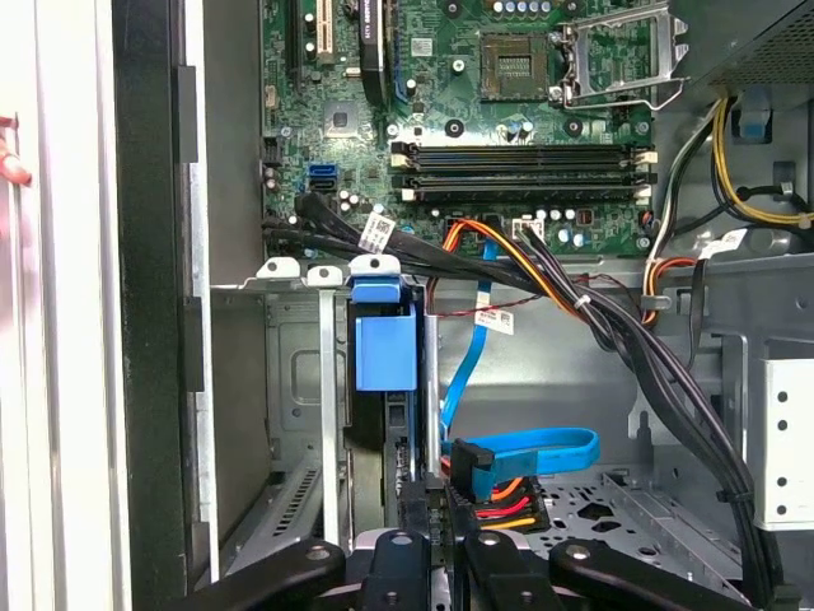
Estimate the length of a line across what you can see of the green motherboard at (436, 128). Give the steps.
True size ~ 24.3 cm
Edges: (263, 128), (650, 128)
Size in the image = 650 - 263 = 387 px
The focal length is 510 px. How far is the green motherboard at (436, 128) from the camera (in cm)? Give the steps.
Depth = focal length * true size / size in the image = 510 * 24.3 / 387 = 32.0 cm
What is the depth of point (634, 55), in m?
0.314
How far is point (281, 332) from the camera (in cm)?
33.2
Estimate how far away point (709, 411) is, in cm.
22.2
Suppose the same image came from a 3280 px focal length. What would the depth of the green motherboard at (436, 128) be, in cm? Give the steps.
Depth = focal length * true size / size in the image = 3280 * 24.3 / 387 = 206.0 cm
